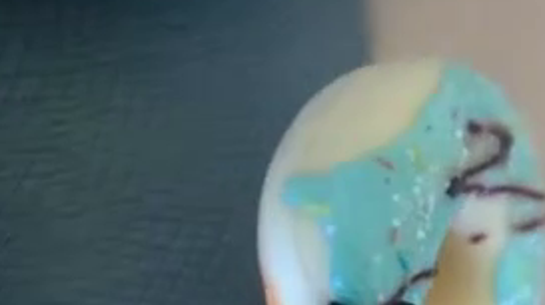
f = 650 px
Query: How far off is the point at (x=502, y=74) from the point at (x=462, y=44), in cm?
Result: About 1.7 cm.
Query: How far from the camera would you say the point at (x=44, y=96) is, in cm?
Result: About 15.7 cm.
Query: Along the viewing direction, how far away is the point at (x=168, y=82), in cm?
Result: About 16.9 cm.
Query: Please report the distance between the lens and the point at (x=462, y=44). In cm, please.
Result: About 20.8 cm.
